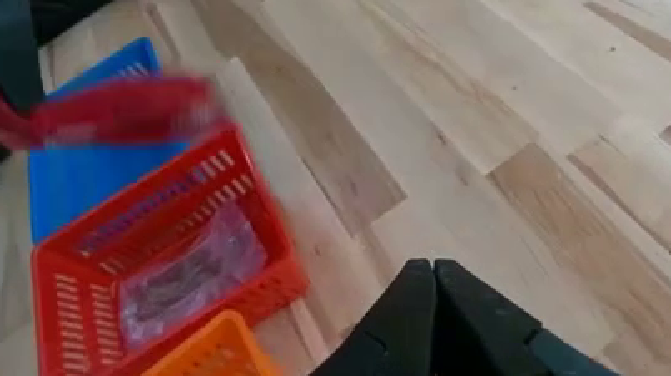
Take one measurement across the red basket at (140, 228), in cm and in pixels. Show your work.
True size ≈ 15.4 cm
Edge pixels: (37, 326), (277, 209)
Size in the image = √((277 − 37)² + (326 − 209)²) = 267 px
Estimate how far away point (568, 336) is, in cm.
26.7
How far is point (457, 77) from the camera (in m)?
0.380
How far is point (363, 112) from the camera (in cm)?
39.1
